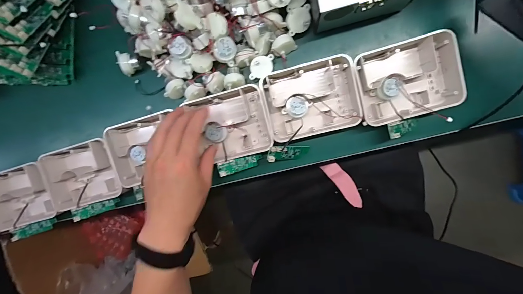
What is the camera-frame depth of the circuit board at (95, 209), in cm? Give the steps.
Edge pixels: (72, 216), (120, 200)
Real size across the line of sight ≈ 8.7 cm
Size in the image = √((120 − 72)² + (216 − 200)²) = 51 px
Focal length ≈ 250 px
Depth = focal length × real size ÷ size in the image = 250 × 8.7 ÷ 51 = 42.6 cm
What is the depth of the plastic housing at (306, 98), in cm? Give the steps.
Edge pixels: (267, 108), (357, 87)
Real size across the line of sight ≈ 13.5 cm
Size in the image = √((357 − 267)² + (108 − 87)²) = 92 px
Depth = focal length × real size ÷ size in the image = 250 × 13.5 ÷ 92 = 36.7 cm
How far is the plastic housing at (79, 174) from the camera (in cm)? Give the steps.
Edge pixels: (45, 185), (111, 164)
Real size across the line of sight ≈ 12.0 cm
Size in the image = √((111 − 45)² + (185 − 164)²) = 69 px
Depth = focal length × real size ÷ size in the image = 250 × 12.0 ÷ 69 = 43.5 cm
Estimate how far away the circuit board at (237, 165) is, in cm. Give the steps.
Edge pixels: (217, 170), (262, 157)
Real size across the line of sight ≈ 7.3 cm
Size in the image = √((262 − 217)² + (170 − 157)²) = 47 px
Depth = focal length × real size ÷ size in the image = 250 × 7.3 ÷ 47 = 38.8 cm
